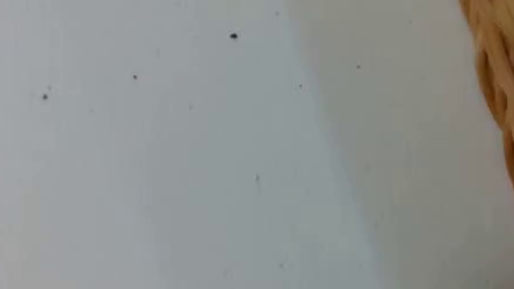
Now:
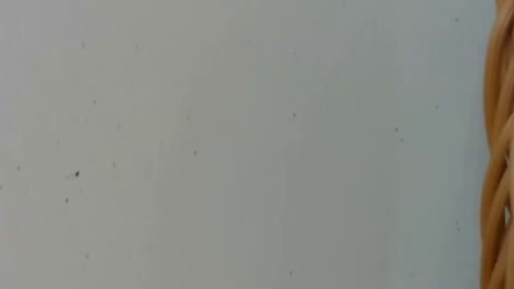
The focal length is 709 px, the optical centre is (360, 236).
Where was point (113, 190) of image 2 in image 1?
out of view
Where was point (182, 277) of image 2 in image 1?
out of view
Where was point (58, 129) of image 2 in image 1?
out of view
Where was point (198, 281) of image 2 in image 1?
out of view
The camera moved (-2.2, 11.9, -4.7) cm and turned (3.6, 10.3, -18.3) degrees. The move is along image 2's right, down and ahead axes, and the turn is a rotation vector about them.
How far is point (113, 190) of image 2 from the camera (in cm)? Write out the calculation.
In image 1: out of view, so can't triangulate
Estimated depth ~ 19.9 cm
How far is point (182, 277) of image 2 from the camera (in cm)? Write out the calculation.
In image 1: out of view, so can't triangulate
Estimated depth ~ 21.2 cm
